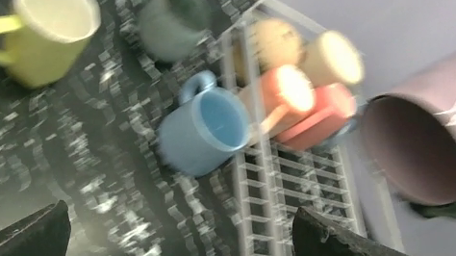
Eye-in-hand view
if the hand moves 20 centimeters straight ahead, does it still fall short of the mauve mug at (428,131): No
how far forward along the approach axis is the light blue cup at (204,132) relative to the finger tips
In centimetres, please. About 25.0 centimeters
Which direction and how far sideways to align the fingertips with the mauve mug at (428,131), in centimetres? Right 19.1 centimeters
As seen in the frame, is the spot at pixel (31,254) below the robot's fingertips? Yes
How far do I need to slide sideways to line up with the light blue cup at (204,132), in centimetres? Right 2.6 centimeters
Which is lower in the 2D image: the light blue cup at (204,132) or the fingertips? The fingertips
